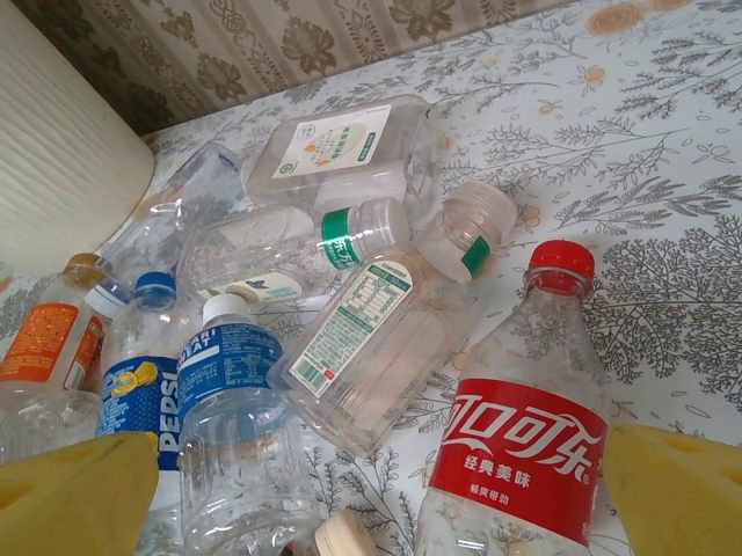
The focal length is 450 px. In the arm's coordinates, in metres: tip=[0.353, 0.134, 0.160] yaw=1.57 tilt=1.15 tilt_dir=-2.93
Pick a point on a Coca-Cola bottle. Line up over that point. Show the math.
Coca-Cola bottle: pixel (521, 452)
Going straight down, the gripper lands at: (485, 520)
Error right in the image ≈ 0.017 m
Error up in the image ≈ 0.020 m
Image right, in the arm's axes = (cos(yaw), sin(yaw)) = (cos(1.57), sin(1.57)) = (0.001, 1.000)
Image up, in the arm's axes = (-sin(yaw), cos(yaw)) = (-1.000, 0.001)
Move = error right × image right + error up × image up = 0.017 × (0.001, 1.000) + 0.020 × (-1.000, 0.001) = (-0.020, 0.017) m
Goal = tip + move = (0.353, 0.134) + (-0.020, 0.017) = (0.333, 0.151) m
Distance to move = √((-0.020)² + 0.017²) = 0.026 m
Lined up already (within 0.02 m)? 0.026 ≥ 0.02, so no
